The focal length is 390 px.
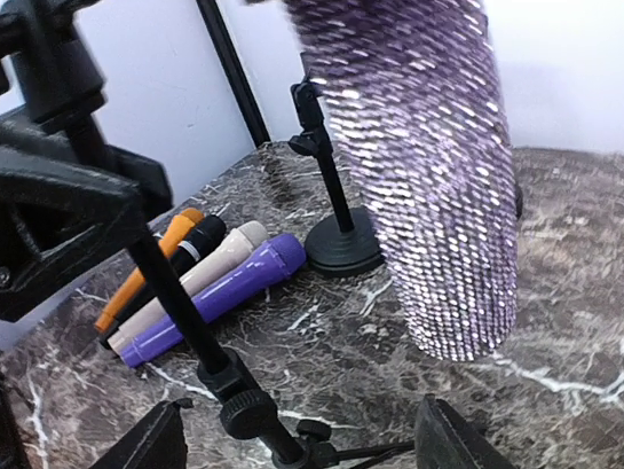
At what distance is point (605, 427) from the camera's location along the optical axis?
0.192 m

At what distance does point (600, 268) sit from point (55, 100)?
403mm

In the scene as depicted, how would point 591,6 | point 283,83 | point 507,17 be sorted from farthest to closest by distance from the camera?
point 283,83
point 507,17
point 591,6

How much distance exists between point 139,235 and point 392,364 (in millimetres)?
256

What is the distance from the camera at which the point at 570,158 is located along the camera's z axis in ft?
1.468

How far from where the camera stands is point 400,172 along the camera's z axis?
7.9 cm

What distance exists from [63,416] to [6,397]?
6.09 inches

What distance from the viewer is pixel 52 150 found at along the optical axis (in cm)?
10.0

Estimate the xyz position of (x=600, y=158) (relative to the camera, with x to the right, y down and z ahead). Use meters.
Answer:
(0.389, -0.098, 0.423)

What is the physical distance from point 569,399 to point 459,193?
0.244 meters

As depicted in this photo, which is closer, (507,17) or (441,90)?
(441,90)

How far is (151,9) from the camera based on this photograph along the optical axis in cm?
65.0

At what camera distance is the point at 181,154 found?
76.7 centimetres

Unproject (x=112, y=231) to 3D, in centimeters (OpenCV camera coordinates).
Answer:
(-5.4, -0.1, 9.8)

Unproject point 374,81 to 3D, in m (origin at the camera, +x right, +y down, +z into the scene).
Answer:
(0.012, -0.029, 0.070)

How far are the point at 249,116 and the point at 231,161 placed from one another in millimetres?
112

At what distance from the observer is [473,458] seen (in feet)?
0.215

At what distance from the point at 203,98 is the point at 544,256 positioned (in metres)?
0.713

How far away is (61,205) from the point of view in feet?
0.304

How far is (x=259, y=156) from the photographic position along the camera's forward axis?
0.799 metres

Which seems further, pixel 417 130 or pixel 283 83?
pixel 283 83

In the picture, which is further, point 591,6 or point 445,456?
point 591,6

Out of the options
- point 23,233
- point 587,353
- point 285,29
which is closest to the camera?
point 23,233
